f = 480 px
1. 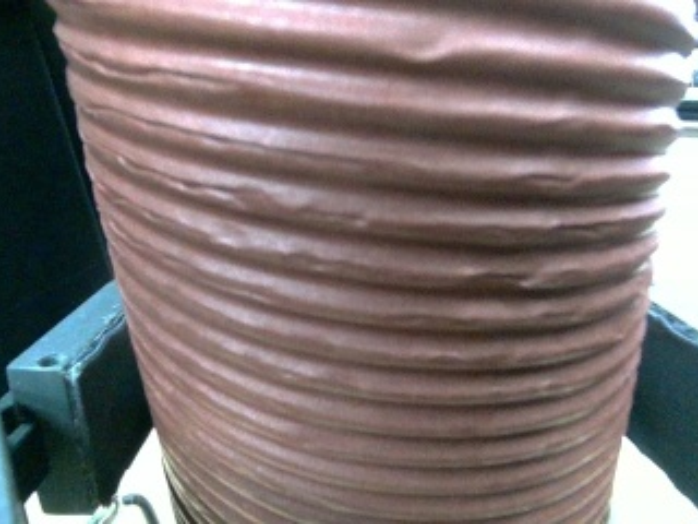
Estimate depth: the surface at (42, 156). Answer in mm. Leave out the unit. 1029
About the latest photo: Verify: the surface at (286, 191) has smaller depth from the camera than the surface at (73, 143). Yes
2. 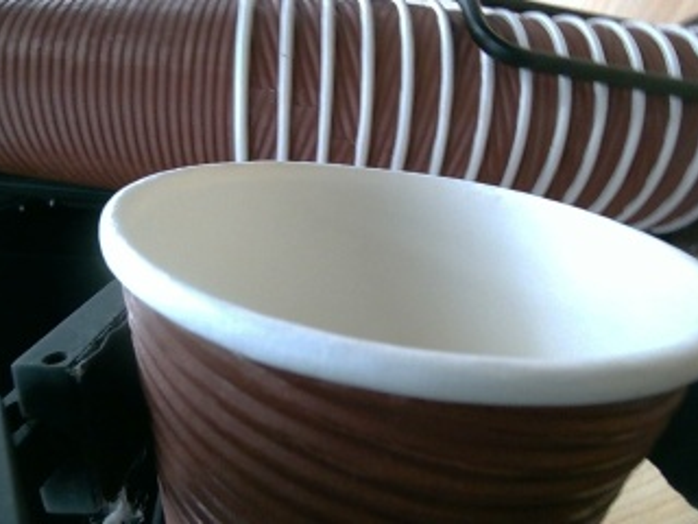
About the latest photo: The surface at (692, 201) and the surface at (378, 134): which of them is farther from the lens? surface at (692, 201)
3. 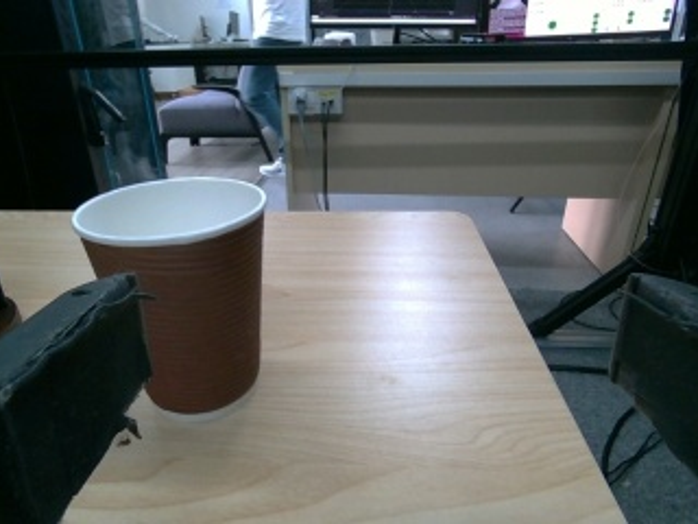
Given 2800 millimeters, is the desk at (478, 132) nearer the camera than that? Yes
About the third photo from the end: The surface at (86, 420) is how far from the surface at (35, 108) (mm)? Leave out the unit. 1188
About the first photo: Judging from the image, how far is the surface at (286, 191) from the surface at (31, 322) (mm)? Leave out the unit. 1239
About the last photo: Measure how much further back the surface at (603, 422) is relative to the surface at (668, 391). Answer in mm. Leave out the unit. 1053
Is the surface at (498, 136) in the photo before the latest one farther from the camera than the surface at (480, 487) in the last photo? No
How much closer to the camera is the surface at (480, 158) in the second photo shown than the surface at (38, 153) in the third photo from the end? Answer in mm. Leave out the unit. 848
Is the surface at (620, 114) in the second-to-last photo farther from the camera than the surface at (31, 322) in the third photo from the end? No
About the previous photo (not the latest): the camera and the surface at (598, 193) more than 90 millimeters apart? Yes
